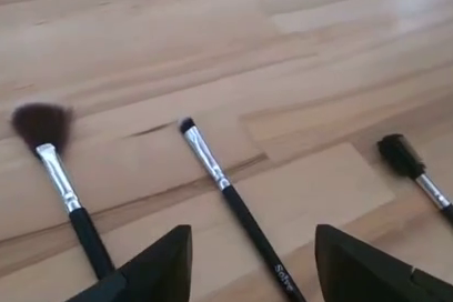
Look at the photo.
Q: From the camera's view, to sweep the fan brush at pixel (42, 128) away from the gripper, do you sweep to the left?
A: yes
Q: For a person facing the camera, which one is on their right, the black-tipped brush at pixel (425, 183) or the fan brush at pixel (42, 128)?
A: the fan brush
